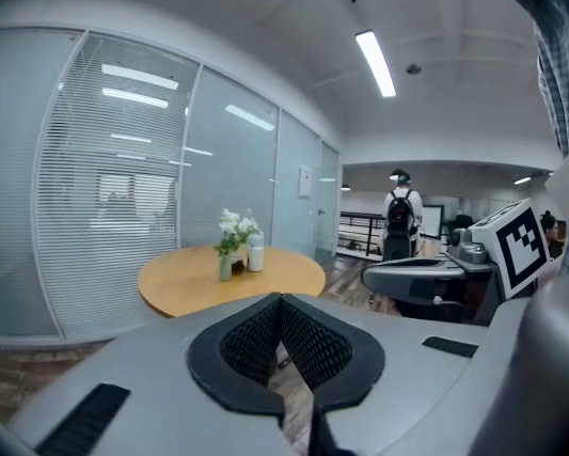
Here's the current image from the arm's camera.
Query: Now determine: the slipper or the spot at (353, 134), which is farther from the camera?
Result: I can't spot any slipper.
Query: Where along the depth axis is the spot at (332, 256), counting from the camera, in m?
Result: It's roughly 3.52 m from the lens.
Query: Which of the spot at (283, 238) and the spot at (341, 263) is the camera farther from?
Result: The spot at (341, 263).
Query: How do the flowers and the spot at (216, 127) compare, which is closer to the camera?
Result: Looks like the flowers.
